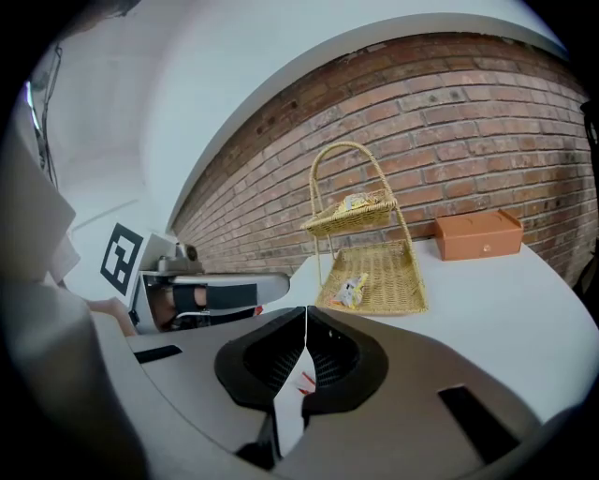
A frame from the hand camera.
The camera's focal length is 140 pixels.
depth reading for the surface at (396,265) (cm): 34.0
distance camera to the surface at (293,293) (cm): 44.5
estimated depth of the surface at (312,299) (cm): 38.9
